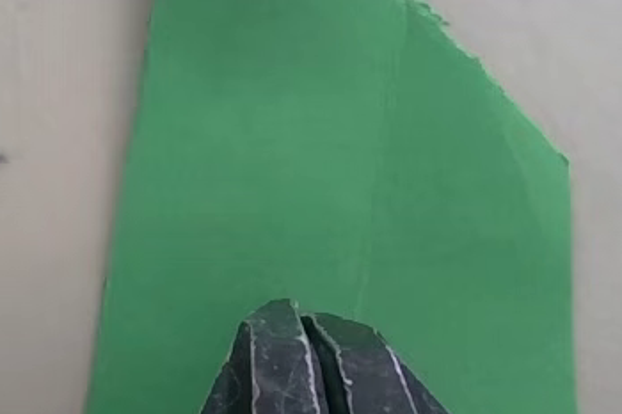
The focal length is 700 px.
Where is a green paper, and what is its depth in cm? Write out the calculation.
Position in the image: (326, 159)
Edges: (118, 216), (570, 228)
Apparent span = √((570 - 118)² + (228 - 216)²) = 452 px
Actual span ≈ 7.3 cm
Depth = focal length · actual span / apparent span = 700 · 7.3 / 452 = 11.3 cm
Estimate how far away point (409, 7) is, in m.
0.127
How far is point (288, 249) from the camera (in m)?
0.110
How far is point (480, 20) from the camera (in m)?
0.135
